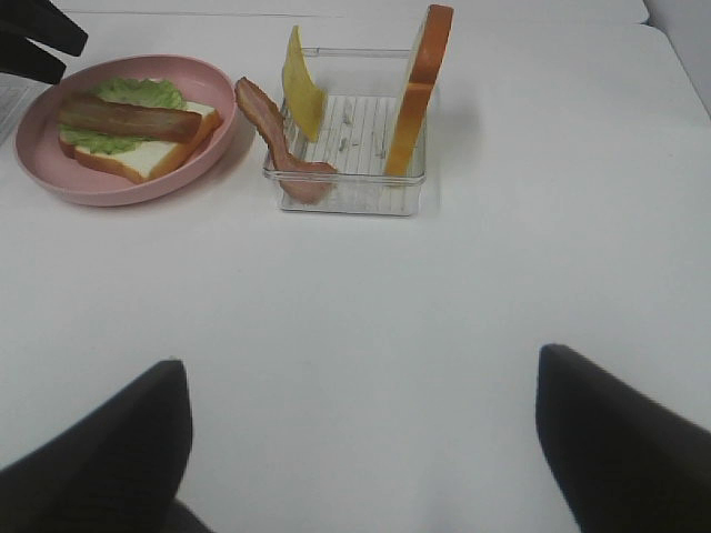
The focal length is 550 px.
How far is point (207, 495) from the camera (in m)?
0.335
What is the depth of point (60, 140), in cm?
51.9
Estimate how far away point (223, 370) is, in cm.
38.7
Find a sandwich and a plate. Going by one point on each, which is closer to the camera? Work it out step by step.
Sandwich: at (129, 128), depth ≈ 51.0 cm
Plate: at (203, 83), depth ≈ 58.3 cm
Compare the depths: 51.0 < 58.3
Answer: sandwich
